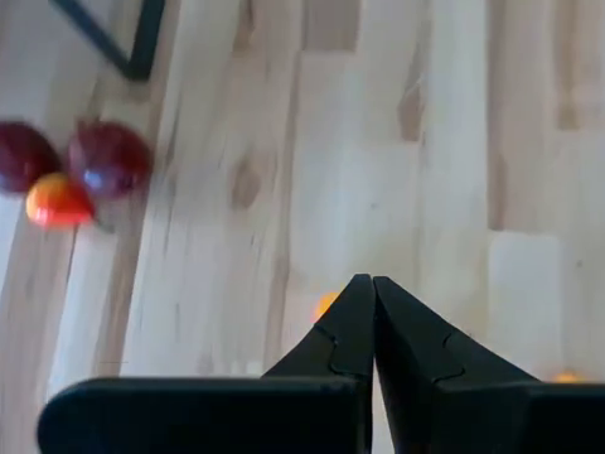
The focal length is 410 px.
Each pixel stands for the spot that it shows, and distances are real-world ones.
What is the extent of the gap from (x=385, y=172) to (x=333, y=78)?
2.98 inches

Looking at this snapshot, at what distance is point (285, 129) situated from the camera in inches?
10.86

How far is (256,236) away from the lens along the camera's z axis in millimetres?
263

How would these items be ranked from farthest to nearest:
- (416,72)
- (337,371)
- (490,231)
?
(416,72), (490,231), (337,371)

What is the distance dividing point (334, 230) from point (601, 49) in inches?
8.62

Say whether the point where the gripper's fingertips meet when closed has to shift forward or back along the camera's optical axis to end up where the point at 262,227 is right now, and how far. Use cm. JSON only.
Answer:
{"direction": "forward", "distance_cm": 15.5}

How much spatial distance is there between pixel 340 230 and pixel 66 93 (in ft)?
0.719

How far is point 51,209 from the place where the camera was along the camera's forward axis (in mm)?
258

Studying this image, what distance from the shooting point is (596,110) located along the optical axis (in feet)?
0.826

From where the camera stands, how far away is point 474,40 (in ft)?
0.894

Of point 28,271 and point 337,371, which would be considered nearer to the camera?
point 337,371

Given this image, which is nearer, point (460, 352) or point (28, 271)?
point (460, 352)

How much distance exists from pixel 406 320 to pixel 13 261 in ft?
0.953

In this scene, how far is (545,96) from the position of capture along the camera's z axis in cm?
25.8

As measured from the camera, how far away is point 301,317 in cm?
24.9

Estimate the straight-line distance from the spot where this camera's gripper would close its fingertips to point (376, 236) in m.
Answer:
0.149

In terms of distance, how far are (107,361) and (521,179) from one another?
0.924ft

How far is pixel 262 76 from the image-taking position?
11.27 inches

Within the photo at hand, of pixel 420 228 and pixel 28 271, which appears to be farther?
pixel 28 271

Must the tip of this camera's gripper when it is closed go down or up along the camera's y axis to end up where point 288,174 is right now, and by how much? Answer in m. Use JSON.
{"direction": "up", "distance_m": 0.054}

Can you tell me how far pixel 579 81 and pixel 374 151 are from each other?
0.145 m

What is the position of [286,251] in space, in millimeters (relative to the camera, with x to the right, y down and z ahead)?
(-9, 16, 259)

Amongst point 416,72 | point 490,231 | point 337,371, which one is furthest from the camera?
point 416,72

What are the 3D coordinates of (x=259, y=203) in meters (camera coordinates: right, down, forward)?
(-0.028, -0.015, 0.268)

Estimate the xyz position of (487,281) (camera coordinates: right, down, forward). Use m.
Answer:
(0.112, 0.033, 0.239)

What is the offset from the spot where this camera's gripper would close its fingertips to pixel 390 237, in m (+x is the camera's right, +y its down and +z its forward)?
(0.037, -0.013, 0.144)

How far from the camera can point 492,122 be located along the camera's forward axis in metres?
0.259
